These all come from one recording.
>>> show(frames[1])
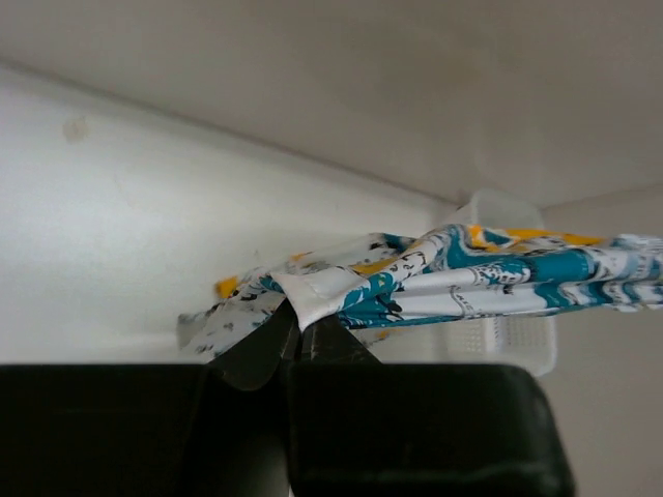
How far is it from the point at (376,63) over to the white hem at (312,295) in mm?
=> Somewhere around 337 mm.
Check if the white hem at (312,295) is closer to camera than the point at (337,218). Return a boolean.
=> true
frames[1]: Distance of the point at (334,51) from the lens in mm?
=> The depth is 381 mm.
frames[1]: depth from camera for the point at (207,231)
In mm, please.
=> Depth: 550 mm.
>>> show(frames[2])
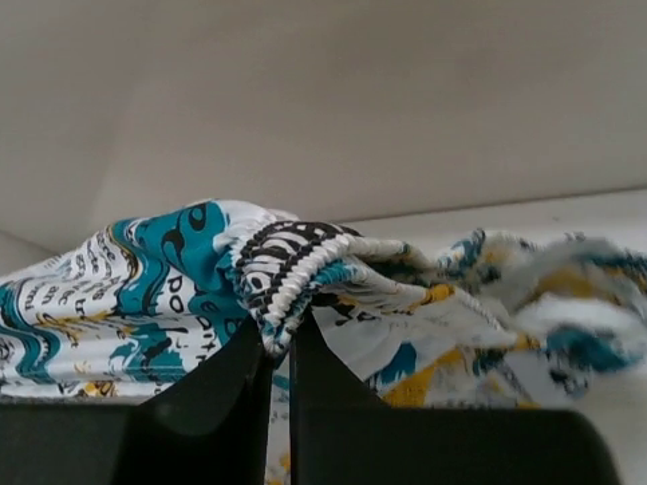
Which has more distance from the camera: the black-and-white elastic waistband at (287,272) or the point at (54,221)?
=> The point at (54,221), by depth.
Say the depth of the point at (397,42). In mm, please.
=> Roughly 345 mm.
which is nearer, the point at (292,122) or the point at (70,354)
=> The nearer one is the point at (70,354).
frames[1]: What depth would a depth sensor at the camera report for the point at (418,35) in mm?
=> About 358 mm.
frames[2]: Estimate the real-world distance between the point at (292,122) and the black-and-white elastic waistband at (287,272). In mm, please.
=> 349 mm or so.
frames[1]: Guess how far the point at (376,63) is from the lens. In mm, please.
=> 398 mm.
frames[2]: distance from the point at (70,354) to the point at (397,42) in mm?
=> approx 273 mm
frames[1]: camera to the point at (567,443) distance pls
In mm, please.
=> Somewhere near 813 mm.
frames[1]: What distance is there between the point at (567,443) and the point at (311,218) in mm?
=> Roughly 695 mm in a straight line.
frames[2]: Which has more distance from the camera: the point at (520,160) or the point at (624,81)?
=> The point at (520,160) lies farther out.
